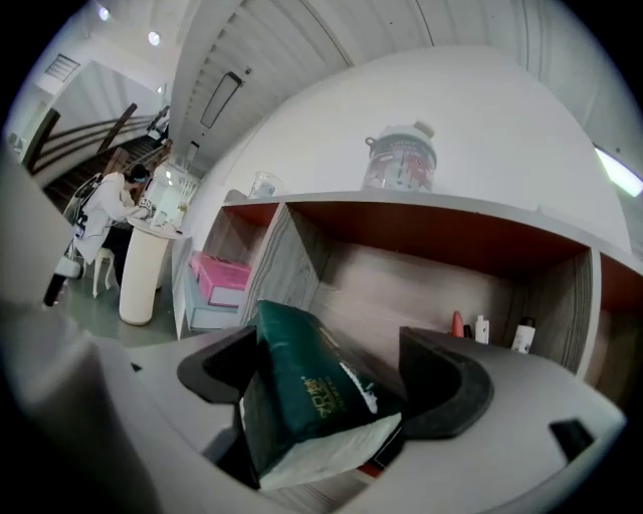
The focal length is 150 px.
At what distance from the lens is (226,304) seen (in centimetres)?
19.4

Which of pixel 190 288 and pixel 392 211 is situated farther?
pixel 190 288

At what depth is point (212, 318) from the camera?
0.17m

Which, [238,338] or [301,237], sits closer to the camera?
[238,338]

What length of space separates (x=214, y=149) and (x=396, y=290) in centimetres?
415.0

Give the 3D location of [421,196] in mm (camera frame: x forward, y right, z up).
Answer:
(97, 73, 43)

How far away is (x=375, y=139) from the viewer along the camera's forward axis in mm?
171

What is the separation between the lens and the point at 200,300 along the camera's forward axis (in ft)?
0.57

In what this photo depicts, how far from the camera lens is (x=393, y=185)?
0.15 metres

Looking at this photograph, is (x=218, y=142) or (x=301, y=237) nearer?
(x=301, y=237)

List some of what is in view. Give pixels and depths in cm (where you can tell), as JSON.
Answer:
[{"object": "shelf", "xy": [292, 270], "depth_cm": 22.3}, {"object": "person", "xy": [103, 217]}]

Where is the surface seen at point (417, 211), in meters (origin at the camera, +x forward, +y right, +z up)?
(0.105, 0.073, 0.034)

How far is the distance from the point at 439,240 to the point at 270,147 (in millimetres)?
945

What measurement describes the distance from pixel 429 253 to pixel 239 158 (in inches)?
62.56

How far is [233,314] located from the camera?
0.641ft

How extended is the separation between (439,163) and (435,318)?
269 millimetres

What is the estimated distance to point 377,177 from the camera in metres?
0.16

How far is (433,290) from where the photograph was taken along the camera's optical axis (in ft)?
0.57
